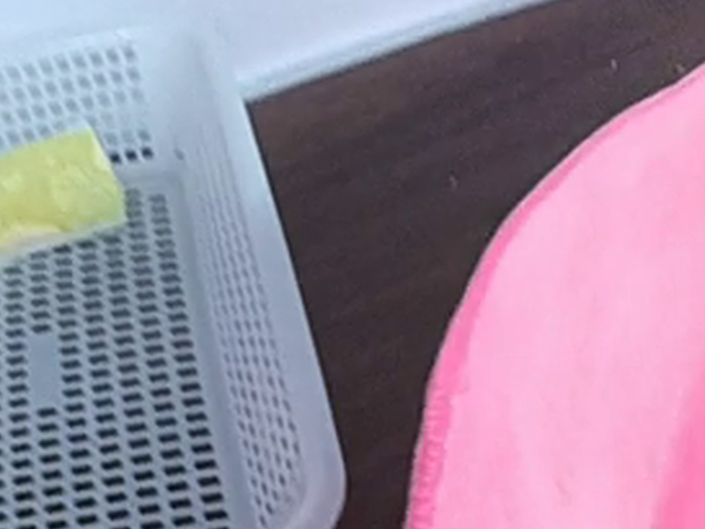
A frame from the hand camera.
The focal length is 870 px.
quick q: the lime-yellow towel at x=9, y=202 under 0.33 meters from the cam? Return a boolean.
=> False
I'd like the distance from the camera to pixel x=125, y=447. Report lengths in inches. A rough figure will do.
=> 17 inches.
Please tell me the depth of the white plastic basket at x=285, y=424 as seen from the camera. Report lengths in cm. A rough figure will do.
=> 35 centimeters.
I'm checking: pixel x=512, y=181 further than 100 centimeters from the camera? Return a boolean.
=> False
